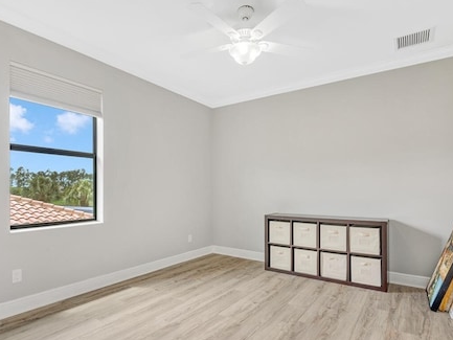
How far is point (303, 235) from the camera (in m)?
3.662
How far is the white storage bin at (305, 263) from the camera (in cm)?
364.8
